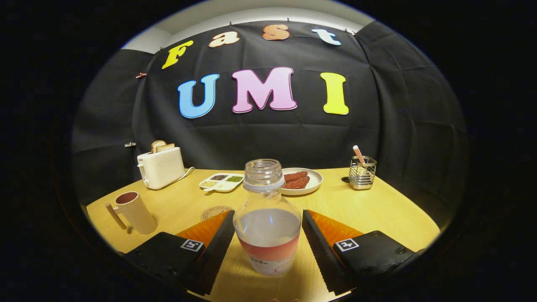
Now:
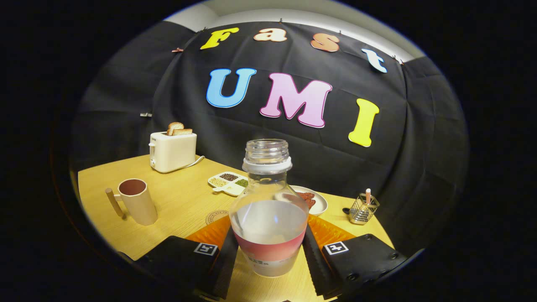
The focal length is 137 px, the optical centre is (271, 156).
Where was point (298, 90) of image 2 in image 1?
[263, 81]
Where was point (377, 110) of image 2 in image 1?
[344, 79]
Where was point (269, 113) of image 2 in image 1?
[242, 109]
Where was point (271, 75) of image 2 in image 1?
[233, 75]
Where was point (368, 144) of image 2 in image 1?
[346, 111]
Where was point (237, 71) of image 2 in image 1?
[202, 80]
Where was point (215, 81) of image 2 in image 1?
[183, 94]
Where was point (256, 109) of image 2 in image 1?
[228, 109]
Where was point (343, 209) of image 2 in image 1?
[342, 179]
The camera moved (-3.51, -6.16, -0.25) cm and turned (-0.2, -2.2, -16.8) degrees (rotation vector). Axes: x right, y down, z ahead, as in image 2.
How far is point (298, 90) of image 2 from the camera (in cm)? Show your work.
Match in image 1: (263, 81)
Lens distortion: too large to triangulate
Depth ≈ 62.9 cm
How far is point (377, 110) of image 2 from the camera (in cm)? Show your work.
Match in image 1: (344, 79)
Lens distortion: too large to triangulate
Depth ≈ 57.0 cm
